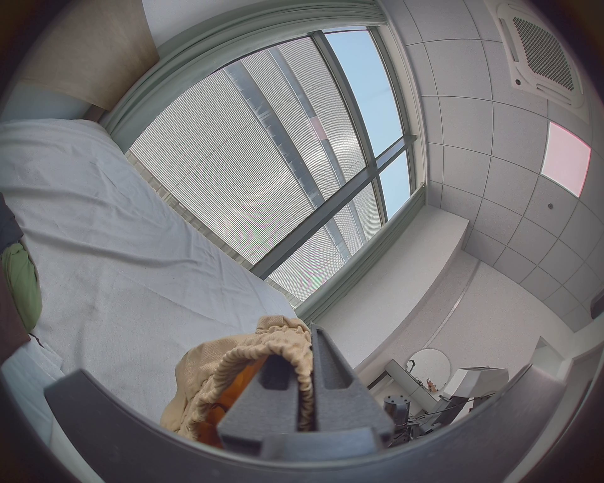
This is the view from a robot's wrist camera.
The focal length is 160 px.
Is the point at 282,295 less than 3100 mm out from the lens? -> Yes.
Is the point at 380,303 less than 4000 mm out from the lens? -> Yes.
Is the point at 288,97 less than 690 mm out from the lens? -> No.
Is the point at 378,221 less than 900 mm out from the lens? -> No.
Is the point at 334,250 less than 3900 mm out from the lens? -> Yes.
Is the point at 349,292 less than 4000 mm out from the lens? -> Yes.
